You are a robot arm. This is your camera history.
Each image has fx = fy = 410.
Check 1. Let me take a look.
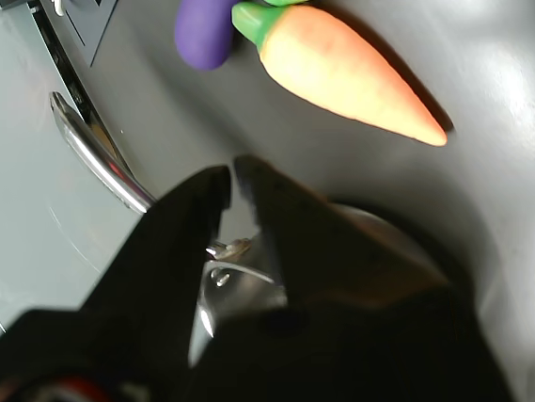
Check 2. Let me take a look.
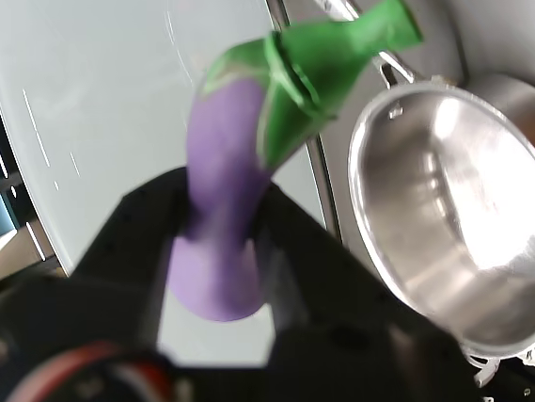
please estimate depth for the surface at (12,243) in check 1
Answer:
0.477 metres
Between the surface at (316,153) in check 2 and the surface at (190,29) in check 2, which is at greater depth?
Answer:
The surface at (316,153) in check 2
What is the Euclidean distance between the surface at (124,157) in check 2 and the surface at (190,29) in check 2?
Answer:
0.190 metres
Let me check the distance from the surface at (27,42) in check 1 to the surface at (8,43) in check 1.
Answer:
0.034 metres
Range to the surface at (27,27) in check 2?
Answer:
0.403 metres
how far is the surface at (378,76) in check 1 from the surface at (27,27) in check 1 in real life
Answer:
0.578 metres
